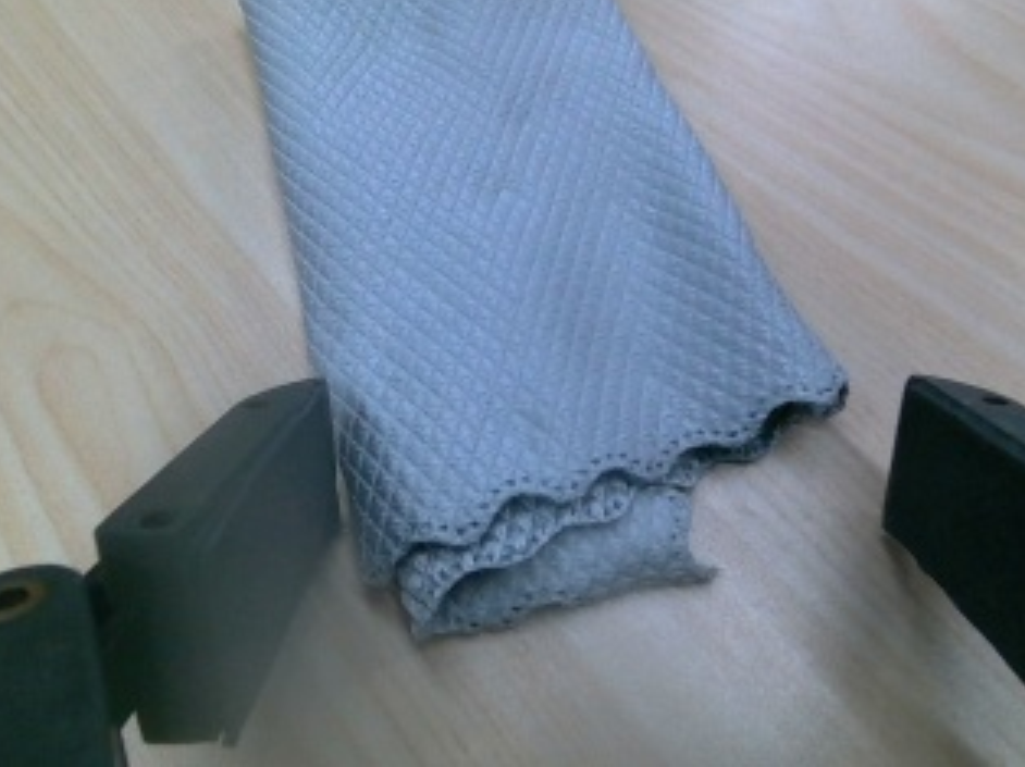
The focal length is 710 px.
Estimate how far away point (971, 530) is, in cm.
7.4
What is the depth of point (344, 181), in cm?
12.2
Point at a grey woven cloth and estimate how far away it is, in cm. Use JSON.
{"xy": [569, 350], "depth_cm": 10.6}
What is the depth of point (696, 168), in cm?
12.3
